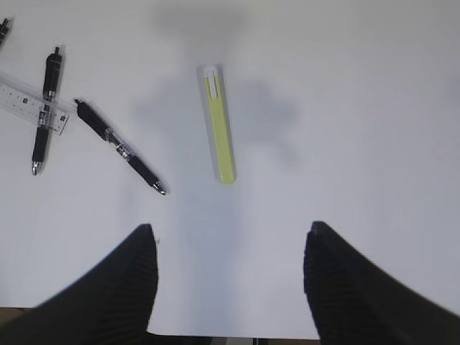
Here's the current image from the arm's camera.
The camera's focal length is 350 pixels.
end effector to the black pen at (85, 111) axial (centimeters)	28.4
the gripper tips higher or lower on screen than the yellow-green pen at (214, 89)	lower
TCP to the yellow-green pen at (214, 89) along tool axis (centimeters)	27.4
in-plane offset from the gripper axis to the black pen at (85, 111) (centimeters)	left by 15.3, down by 4.2
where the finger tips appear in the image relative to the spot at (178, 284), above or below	above
